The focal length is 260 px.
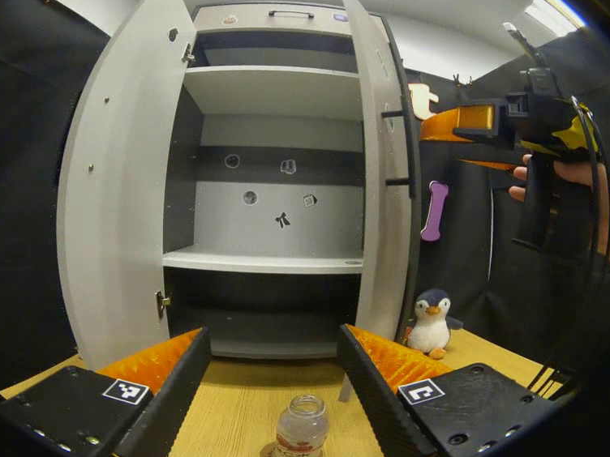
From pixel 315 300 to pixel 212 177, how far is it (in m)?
0.476

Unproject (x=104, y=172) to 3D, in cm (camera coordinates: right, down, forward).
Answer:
(-21.8, -6.8, 21.9)

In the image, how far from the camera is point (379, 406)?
0.075 m

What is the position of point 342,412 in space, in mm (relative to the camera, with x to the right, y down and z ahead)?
(84, 411, 389)

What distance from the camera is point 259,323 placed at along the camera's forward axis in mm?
578

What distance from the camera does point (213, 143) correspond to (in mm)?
648

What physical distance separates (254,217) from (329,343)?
406 millimetres

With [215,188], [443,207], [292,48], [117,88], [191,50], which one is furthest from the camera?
[443,207]

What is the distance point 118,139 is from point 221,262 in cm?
28.3

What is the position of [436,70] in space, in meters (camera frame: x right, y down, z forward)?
(0.740, -0.946, 1.025)

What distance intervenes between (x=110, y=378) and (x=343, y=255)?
579 millimetres

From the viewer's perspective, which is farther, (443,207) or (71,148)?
(443,207)

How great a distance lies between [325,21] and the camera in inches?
16.77

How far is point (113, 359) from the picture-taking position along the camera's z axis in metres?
0.218

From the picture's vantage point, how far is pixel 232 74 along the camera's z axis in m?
0.430

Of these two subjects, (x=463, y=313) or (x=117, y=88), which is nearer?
(x=117, y=88)

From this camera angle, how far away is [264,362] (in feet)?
1.881

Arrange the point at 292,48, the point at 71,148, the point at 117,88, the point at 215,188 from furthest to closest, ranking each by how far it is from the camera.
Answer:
the point at 215,188 > the point at 292,48 > the point at 117,88 > the point at 71,148

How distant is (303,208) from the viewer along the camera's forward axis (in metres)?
0.700

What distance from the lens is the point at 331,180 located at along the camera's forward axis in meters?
0.699

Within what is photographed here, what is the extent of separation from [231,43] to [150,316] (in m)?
0.685

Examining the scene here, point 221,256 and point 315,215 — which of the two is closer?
point 221,256

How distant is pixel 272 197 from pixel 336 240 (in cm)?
22.0
